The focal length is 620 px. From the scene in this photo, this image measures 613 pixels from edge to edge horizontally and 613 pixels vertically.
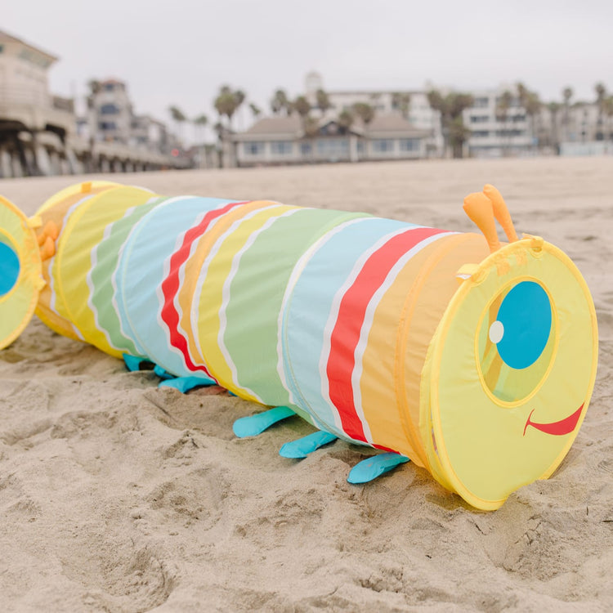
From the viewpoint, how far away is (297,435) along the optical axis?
254 centimetres

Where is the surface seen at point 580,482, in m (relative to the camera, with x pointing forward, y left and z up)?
(2.01, -0.88, -0.57)

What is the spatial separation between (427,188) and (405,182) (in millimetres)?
1495

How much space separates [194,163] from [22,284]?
71.1 m

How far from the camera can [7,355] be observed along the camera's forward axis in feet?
12.1

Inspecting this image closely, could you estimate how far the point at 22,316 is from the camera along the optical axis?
350 cm

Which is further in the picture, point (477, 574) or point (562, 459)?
point (562, 459)

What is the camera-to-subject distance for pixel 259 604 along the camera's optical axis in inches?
61.8

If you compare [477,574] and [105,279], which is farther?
[105,279]

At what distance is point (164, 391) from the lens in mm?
2898

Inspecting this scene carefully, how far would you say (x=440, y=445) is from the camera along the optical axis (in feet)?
5.75

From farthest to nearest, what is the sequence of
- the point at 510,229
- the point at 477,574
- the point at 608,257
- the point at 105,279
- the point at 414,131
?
the point at 414,131 → the point at 608,257 → the point at 105,279 → the point at 510,229 → the point at 477,574

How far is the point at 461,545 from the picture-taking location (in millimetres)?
1758

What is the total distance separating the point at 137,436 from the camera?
8.14ft

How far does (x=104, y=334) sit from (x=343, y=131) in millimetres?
51565

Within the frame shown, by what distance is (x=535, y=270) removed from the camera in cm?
193

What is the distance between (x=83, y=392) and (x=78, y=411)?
0.97 ft

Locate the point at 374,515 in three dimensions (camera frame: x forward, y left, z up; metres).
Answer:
(1.98, -0.22, -0.66)

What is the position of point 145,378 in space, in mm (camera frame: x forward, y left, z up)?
(3223, 833, -369)

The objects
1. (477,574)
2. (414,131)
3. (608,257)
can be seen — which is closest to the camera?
(477,574)

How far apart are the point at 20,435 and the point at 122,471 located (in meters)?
0.59

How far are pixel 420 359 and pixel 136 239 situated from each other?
1.90m

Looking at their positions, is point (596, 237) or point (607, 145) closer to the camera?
point (596, 237)
